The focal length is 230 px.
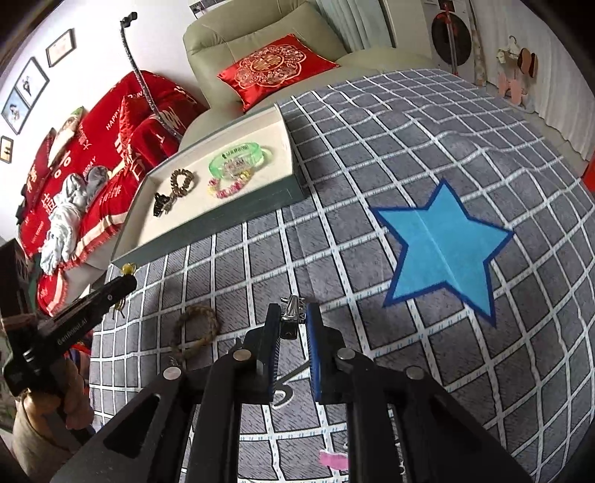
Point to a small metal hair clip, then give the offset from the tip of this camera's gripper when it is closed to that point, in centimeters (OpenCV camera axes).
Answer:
(291, 314), offset (-0.1, -0.1, 0.2)

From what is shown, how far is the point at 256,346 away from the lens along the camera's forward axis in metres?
0.08

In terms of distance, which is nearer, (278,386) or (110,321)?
(278,386)

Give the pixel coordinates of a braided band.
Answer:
(197,329)

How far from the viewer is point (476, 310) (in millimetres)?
117

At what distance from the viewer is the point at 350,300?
157mm

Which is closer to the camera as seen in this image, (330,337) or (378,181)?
(330,337)

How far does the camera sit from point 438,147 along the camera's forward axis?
0.639 ft

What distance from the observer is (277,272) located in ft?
0.63

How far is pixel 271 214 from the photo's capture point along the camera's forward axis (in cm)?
22.9

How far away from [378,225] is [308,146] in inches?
6.05

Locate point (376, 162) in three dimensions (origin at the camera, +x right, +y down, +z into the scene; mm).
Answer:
(89, -95, 215)

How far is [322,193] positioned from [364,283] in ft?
0.34

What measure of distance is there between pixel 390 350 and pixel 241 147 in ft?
1.01

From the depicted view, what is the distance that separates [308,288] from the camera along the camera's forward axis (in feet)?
0.57

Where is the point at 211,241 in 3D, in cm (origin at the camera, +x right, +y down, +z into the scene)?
(-8.8, -1.4, 24.2)

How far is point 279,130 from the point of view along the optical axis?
12.44 inches

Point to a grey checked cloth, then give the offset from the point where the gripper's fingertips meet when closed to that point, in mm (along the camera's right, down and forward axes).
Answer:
(372,156), offset (87, -142, 92)

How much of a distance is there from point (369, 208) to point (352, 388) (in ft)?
0.53

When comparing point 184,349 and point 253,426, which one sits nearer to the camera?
point 253,426
